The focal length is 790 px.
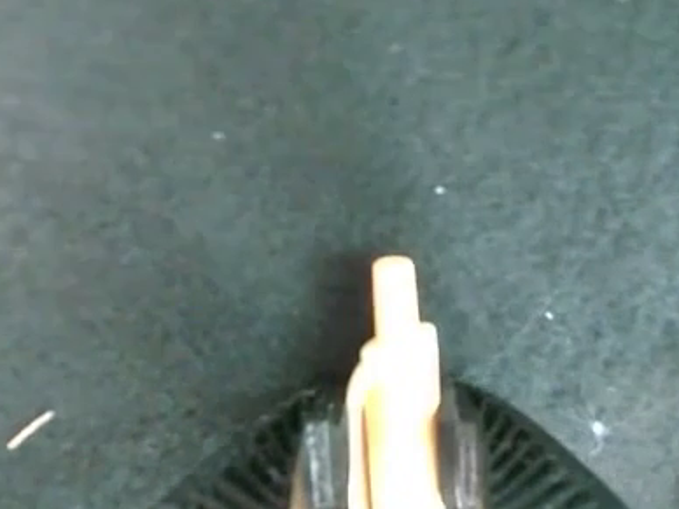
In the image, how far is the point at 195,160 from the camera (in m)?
0.112

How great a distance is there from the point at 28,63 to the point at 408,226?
0.055 meters

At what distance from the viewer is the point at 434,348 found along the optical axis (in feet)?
0.399

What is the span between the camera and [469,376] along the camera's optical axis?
0.412 ft

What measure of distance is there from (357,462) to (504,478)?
1.01 inches

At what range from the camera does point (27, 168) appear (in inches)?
4.37

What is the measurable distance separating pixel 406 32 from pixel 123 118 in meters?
0.040

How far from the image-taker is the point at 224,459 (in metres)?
0.109

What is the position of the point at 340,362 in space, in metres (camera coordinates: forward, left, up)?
(0.123, 0.000, -0.017)

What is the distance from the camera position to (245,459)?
0.360 ft

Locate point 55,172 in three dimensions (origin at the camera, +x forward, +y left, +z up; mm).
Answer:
(111, 38, 11)

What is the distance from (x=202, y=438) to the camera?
0.126 m

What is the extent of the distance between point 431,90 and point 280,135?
0.022 m

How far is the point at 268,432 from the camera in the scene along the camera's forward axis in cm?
11.5

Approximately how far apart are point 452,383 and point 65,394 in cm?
5.8

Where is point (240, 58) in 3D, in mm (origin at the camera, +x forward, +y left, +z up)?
(109, 13, 26)

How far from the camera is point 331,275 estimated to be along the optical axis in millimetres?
120
